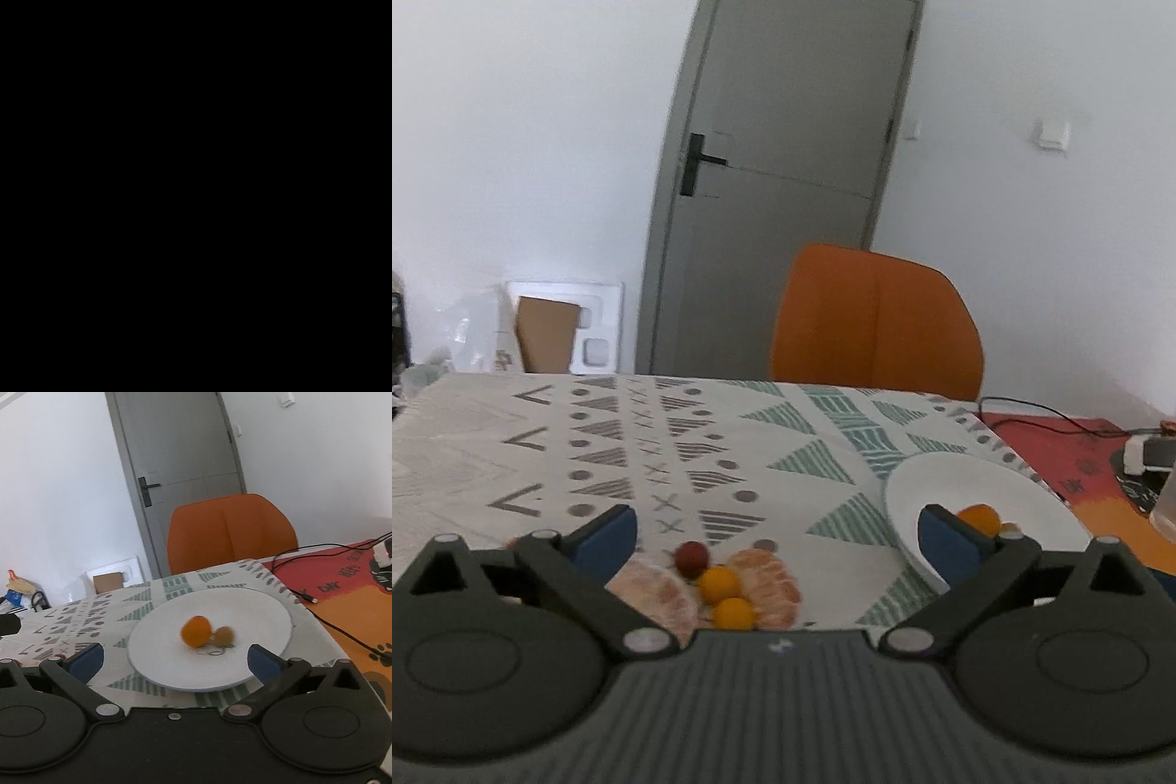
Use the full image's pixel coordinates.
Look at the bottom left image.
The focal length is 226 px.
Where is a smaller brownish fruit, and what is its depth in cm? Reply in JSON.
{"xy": [224, 635], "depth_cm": 28.1}
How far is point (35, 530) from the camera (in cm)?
159.4
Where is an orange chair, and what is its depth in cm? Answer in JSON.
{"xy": [231, 531], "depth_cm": 79.4}
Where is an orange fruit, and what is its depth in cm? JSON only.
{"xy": [196, 631], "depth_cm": 27.7}
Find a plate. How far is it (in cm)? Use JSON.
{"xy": [258, 609], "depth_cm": 29.8}
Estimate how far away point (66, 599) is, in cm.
167.0
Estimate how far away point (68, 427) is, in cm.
128.6
